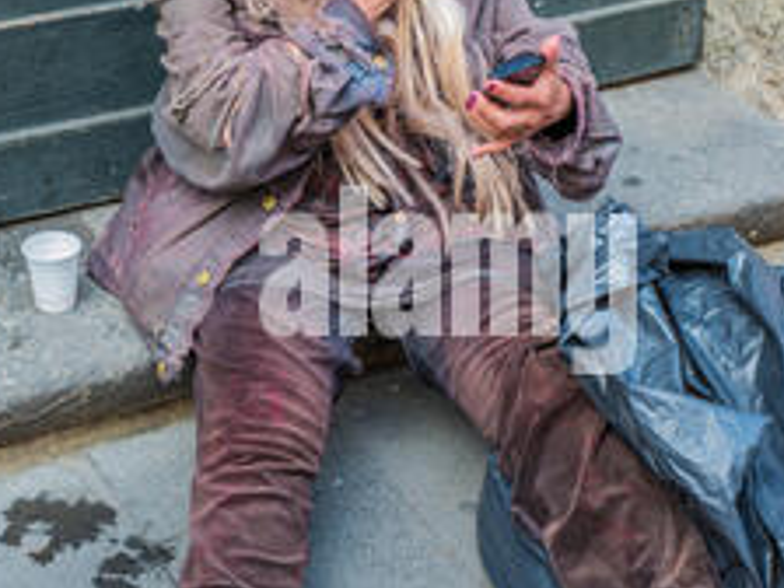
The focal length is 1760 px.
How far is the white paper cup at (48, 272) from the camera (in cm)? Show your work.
Edge pixels: (51, 229), (51, 316)
Physical size ≈ 15.1 cm
Apparent size = 316 - 229 = 87 px
Depth = focal length · physical size / apparent size = 1760 · 15.1 / 87 = 305.5 cm
